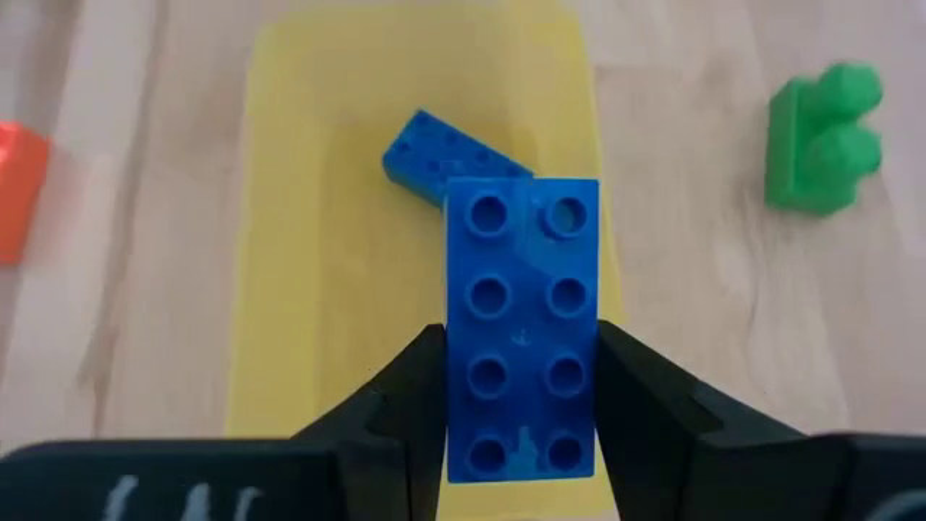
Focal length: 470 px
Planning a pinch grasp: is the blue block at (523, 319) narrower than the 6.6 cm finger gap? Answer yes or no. Yes
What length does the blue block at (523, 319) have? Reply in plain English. End to end, the blue block at (523, 319) spans about 6.0 cm.
